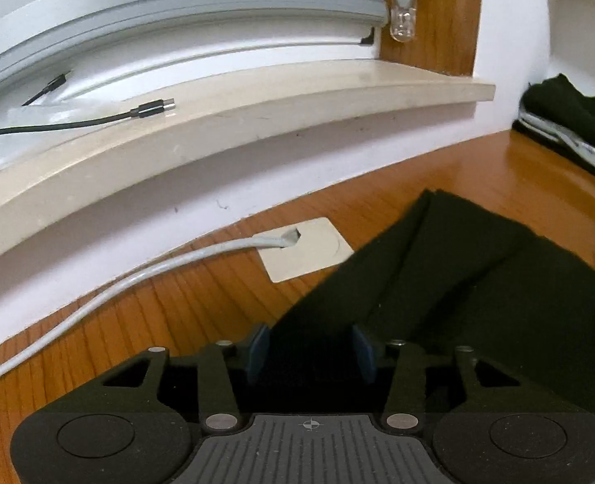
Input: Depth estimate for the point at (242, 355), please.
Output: 9.6 centimeters
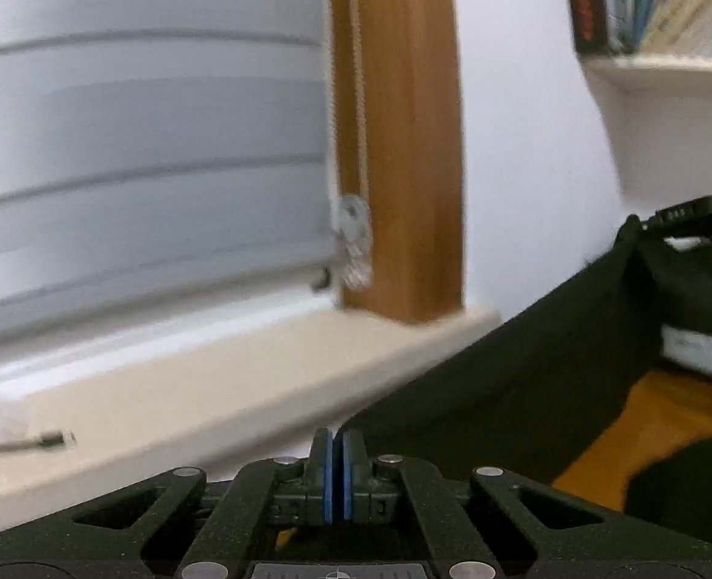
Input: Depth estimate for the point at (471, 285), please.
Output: 51.1 centimeters
